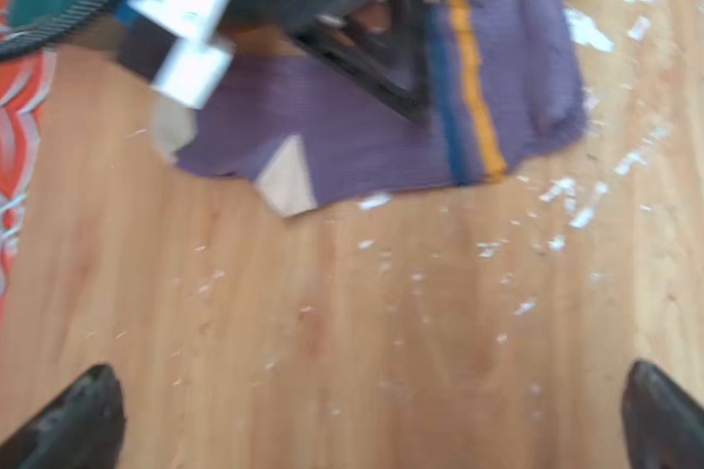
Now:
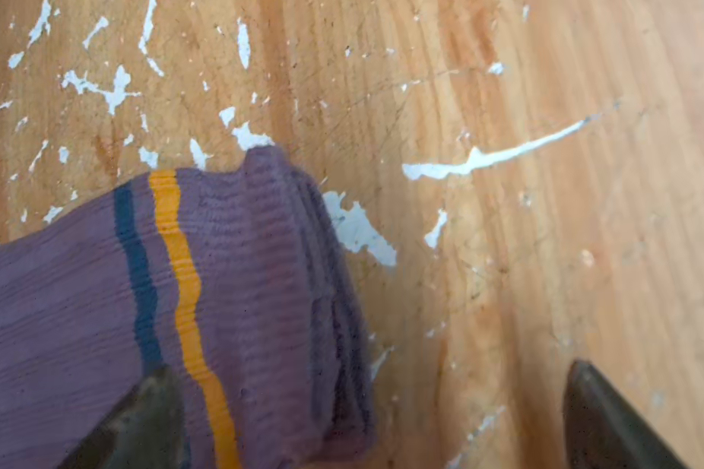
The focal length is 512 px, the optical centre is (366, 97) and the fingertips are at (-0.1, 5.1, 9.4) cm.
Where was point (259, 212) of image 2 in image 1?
[525, 13]
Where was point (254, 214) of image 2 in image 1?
[521, 15]
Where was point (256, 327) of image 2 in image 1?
[516, 76]
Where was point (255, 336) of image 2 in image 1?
[515, 81]
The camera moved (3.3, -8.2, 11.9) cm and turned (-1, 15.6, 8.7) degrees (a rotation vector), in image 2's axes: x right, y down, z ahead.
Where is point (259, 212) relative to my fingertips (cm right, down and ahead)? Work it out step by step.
Match in image 1: (525, 13)
Lens distortion: small, but non-square pixels can throw off triangulation
Depth by eye ≈ 14.9 cm
Right of the camera ≈ -3.1 cm
Down from the camera ≈ 3.1 cm
Offset = (right, down, depth) − fingertips = (-3.1, 3.1, 14.9) − (-0.1, 5.1, 9.4) = (-3.0, -2.0, 5.5) cm
If I closed now, would that point be between the fingertips? no
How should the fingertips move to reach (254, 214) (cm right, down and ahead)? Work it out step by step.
Match in image 1: (521, 15)
Lens distortion: small
Corrected for the turn = (521, 15) rotated by (1, -15.6, -8.7) degrees = (364, -2)
Parallax in y = -2 − 214 = -216 px
Pixels from centre = -2 − 97 = -99 px
Depth = (focal length × move down − pixels from centre × move ahead) / parallax = (512 × (-8.2) − (-99) × 11.9) / (-216) = (-4198.4 − (-1178.1)) / (-216) = -3020.3 / (-216) = 14.0 cm
Right of the camera ≈ -3.1 cm
Down from the camera ≈ 3.0 cm
Offset = (right, down, depth) − fingertips = (-3.1, 3.0, 14.0) − (-0.1, 5.1, 9.4) = (-3.0, -2.1, 4.6) cm
If I closed now, would that point be between the fingertips? no
